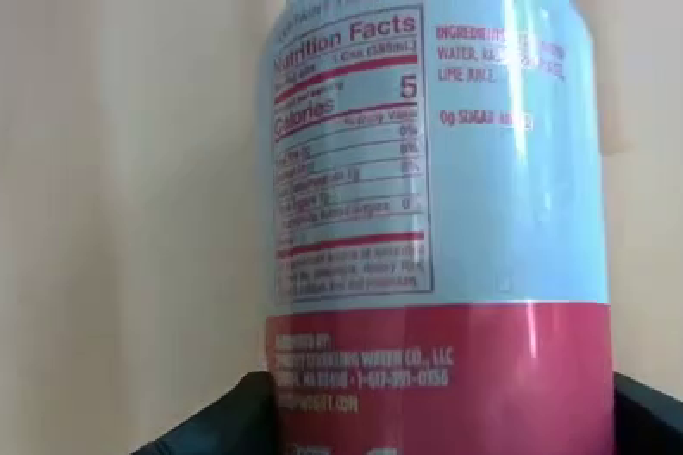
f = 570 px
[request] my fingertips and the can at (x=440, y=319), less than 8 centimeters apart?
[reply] yes
